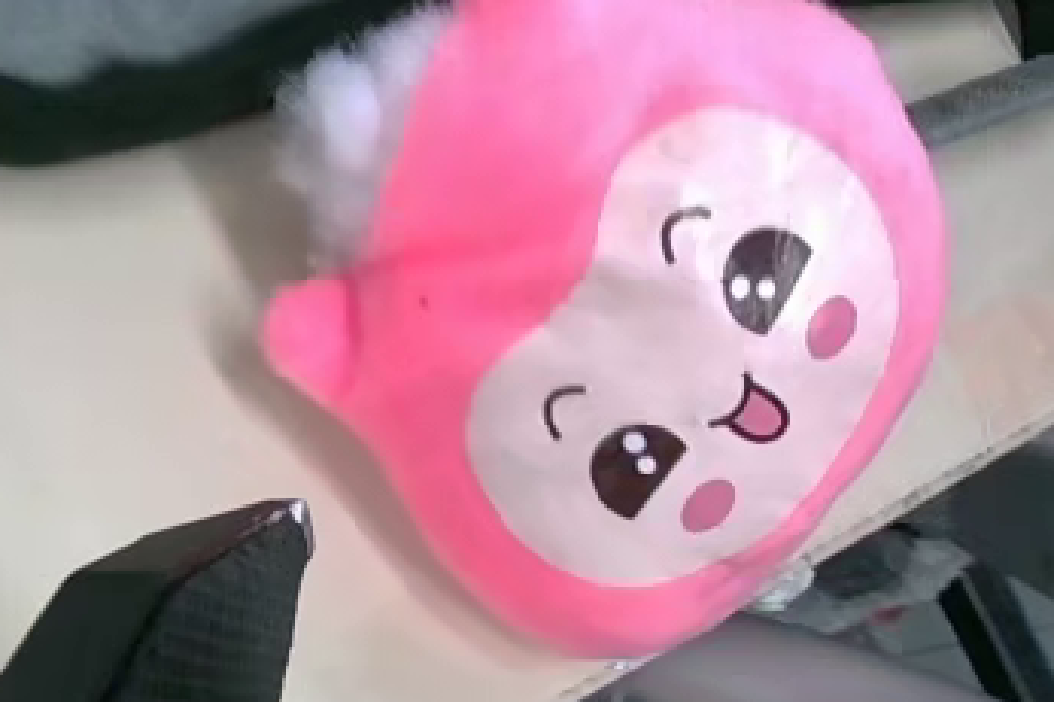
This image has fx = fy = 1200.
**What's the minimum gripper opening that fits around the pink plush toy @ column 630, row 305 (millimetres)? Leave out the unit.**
88

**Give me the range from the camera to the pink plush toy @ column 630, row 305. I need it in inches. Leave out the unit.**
5.8

